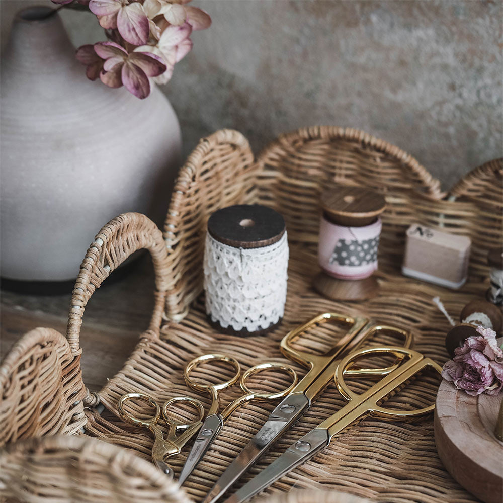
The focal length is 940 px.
lens-to-point at 389,151 distance (centimeters): 65.7
distance the gold handled scissors seen at 221,417 to the wooden rubber stamp block seen at 436,256 (centimeters): 21.4
d(the wooden spool with pink ribbon seen at 349,243, the wooden spool with white lace seen at 246,269) (centimeters): 8.5
viewer distance to the wooden spool with pink ribbon seen at 349,243 (centimeters): 64.2
which farther the gold scissor handle ring seen at 377,372 vs the wooden rubber stamp block seen at 436,256: wooden rubber stamp block
measured depth of the wooden spool seen at 247,237 (centimeters): 59.3
the wooden spool with white lace seen at 246,269 camera distance (centimeters): 59.6
